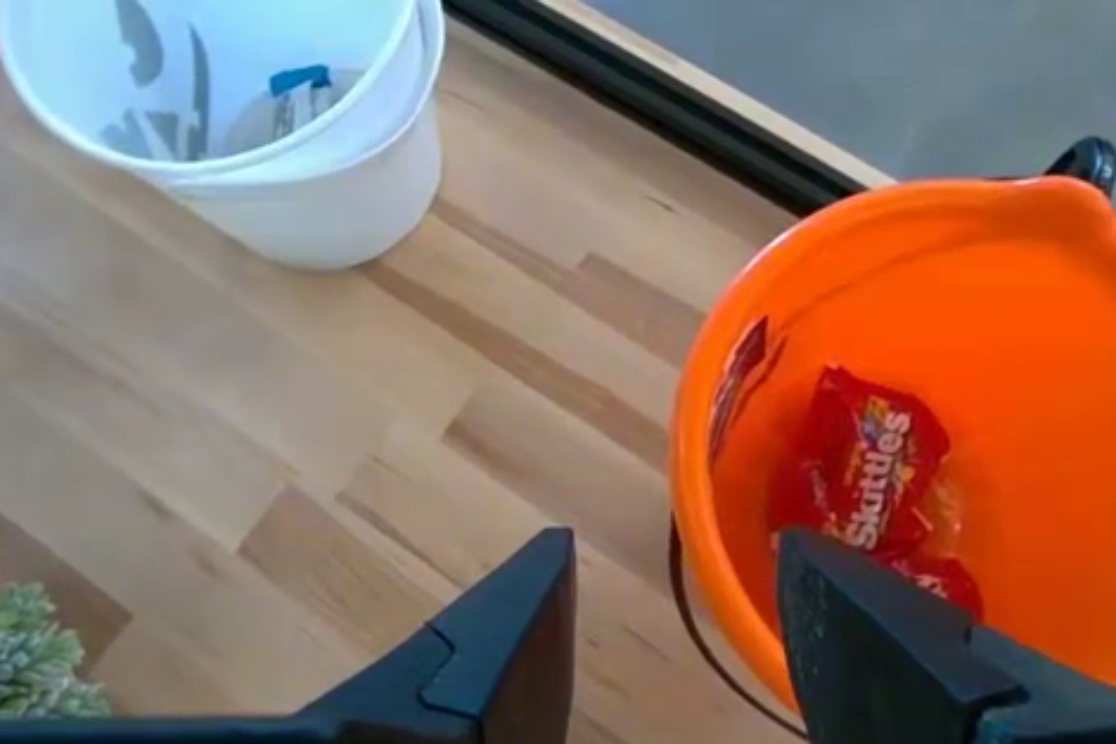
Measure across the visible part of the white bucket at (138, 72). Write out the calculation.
Real span: about 12.7 cm
Edge pixels: (20, 93), (411, 93)
Span in pixels = 411 - 20 = 391 px
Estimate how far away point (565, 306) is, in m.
0.36
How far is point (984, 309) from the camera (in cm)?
25.9
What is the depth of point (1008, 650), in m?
0.07
